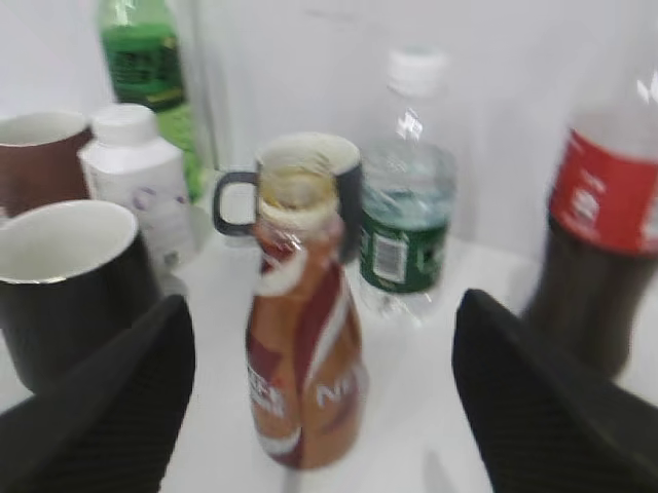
Q: A sideways reach starts at the bottle at (409, 175) and ends at the cup. Which image direction is that, left or right?
A: left
Q: Put a dot at the midpoint of the cup and the bottle at (409, 175): is the bottle at (409, 175) to the dot's right or left?
A: right
